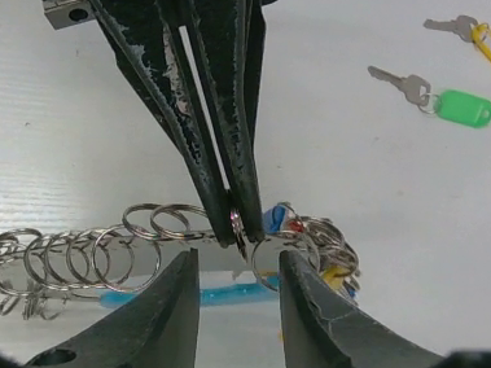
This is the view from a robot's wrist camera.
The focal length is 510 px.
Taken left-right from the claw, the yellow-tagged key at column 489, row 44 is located 205 mm to the right.
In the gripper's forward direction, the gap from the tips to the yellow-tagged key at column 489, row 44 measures 283 mm.
